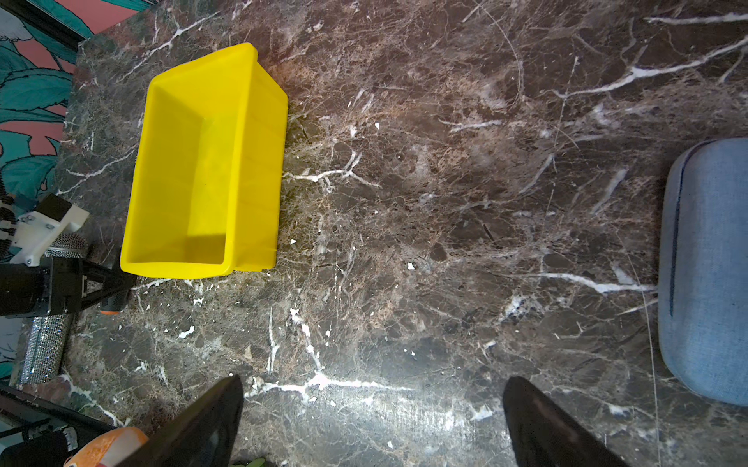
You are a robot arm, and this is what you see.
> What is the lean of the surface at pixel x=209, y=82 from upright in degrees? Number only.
12
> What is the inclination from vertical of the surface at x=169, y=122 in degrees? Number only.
7
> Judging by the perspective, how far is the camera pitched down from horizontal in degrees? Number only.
68
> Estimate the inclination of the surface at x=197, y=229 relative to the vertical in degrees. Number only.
85
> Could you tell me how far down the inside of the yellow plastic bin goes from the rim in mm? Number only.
68
